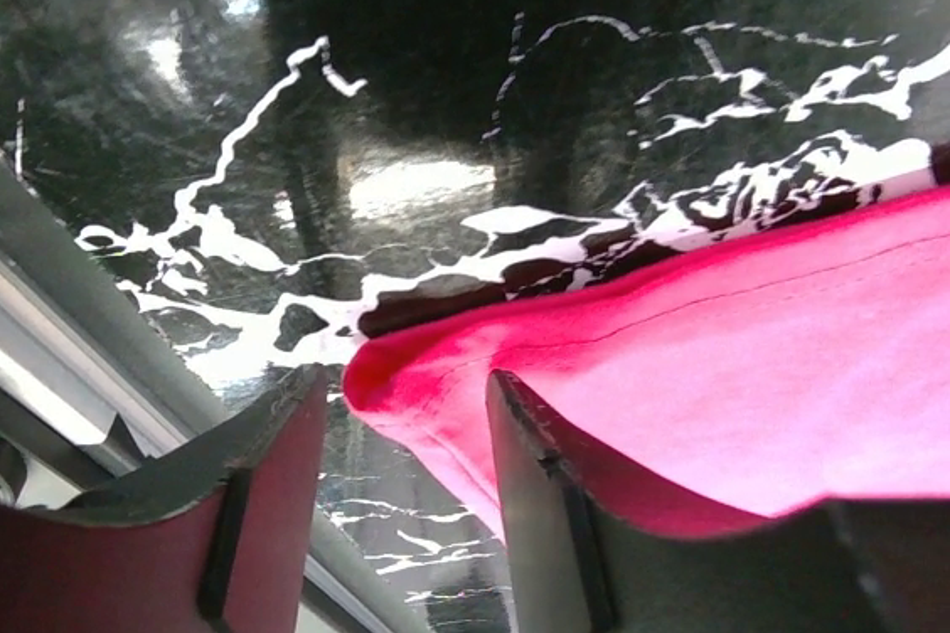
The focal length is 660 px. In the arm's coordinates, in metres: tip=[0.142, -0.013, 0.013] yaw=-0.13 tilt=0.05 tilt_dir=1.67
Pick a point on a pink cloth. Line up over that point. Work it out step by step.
Pink cloth: at (768, 367)
Going straight down, the gripper lands at: (405, 386)
Error right in the picture ≈ 0.083 m
Error up in the picture ≈ 0.004 m
Picture right, in the arm's axes = (cos(yaw), sin(yaw)) = (cos(-0.13), sin(-0.13)) = (0.992, -0.130)
Picture up, in the arm's axes = (-sin(yaw), cos(yaw)) = (0.130, 0.992)
Move = error right × picture right + error up × picture up = 0.083 × (0.992, -0.130) + 0.004 × (0.130, 0.992) = (0.083, -0.007) m
New position = tip + move = (0.142, -0.013) + (0.083, -0.007) = (0.225, -0.020) m
Distance to move = √(0.083² + (-0.007)²) = 0.083 m
Lined up before moving (within 0.02 m)? 0.083 ≥ 0.02, so no
